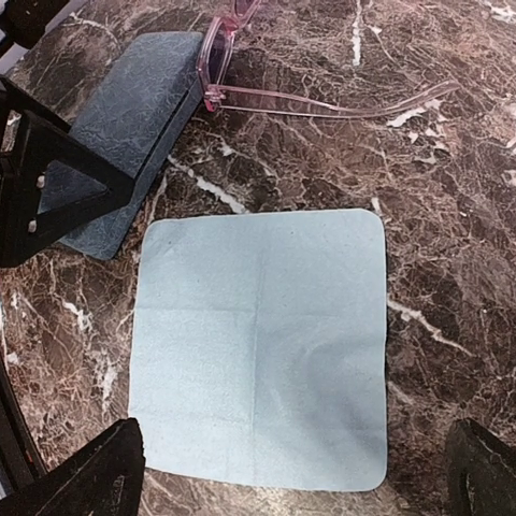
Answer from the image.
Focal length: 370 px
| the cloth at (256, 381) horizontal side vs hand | left |
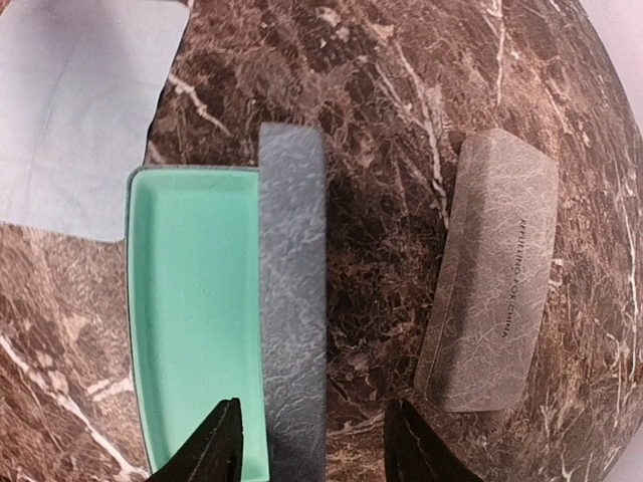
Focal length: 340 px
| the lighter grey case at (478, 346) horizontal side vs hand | right |
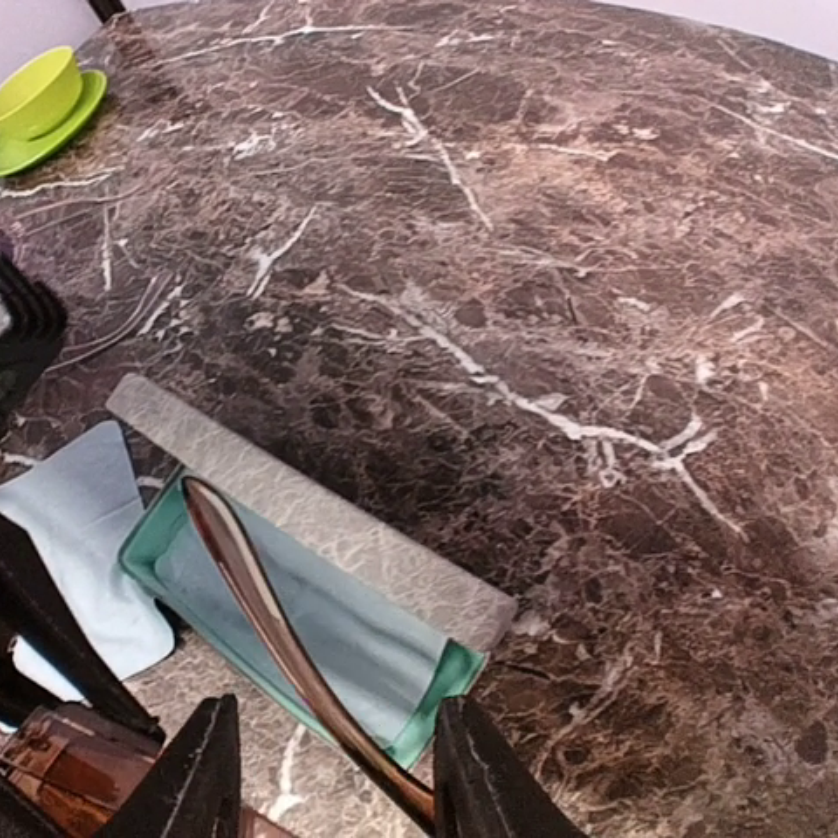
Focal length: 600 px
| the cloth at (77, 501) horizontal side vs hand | left |
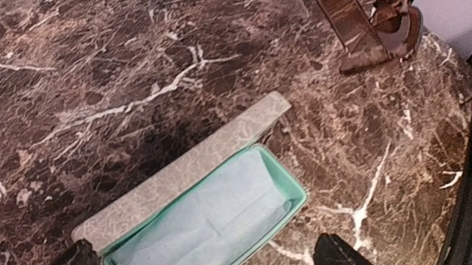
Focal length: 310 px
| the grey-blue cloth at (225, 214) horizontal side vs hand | right |
